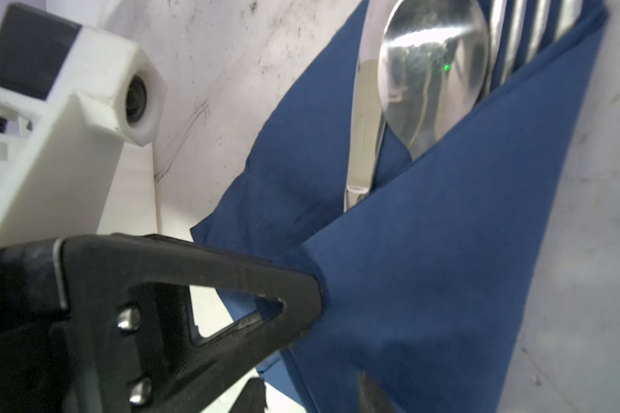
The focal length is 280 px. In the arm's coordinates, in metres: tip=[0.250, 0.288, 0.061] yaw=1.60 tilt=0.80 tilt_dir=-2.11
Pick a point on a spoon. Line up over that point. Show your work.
Spoon: at (433, 52)
Going straight down, the gripper lands at: (366, 342)
Offset right in the picture ≈ 0.029 m
Offset up in the picture ≈ 0.104 m
Picture right, in the arm's axes = (cos(yaw), sin(yaw)) = (cos(1.60), sin(1.60)) = (-0.029, 1.000)
Picture up, in the arm's axes = (-sin(yaw), cos(yaw)) = (-1.000, -0.029)
Move = offset right × picture right + offset up × picture up = 0.029 × (-0.029, 1.000) + 0.104 × (-1.000, -0.029) = (-0.105, 0.026) m
New position = tip + move = (0.250, 0.288) + (-0.105, 0.026) = (0.145, 0.314) m
Distance to move = √((-0.105)² + 0.026²) = 0.108 m
Lined up to begin with (within 0.02 m)? 0.108 ≥ 0.02, so no
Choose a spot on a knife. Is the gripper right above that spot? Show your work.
Knife: at (366, 106)
Going straight down, the gripper lands at: (366, 342)
Offset right in the picture ≈ 0.001 m
Offset up in the picture ≈ 0.096 m
Picture right, in the arm's axes = (cos(yaw), sin(yaw)) = (cos(1.60), sin(1.60)) = (-0.029, 1.000)
Picture up, in the arm's axes = (-sin(yaw), cos(yaw)) = (-1.000, -0.029)
Move = offset right × picture right + offset up × picture up = 0.001 × (-0.029, 1.000) + 0.096 × (-1.000, -0.029) = (-0.096, -0.002) m
New position = tip + move = (0.250, 0.288) + (-0.096, -0.002) = (0.154, 0.286) m
Distance to move = √((-0.096)² + (-0.002)²) = 0.096 m
Lined up (within 0.02 m)? 0.096 ≥ 0.02, so no
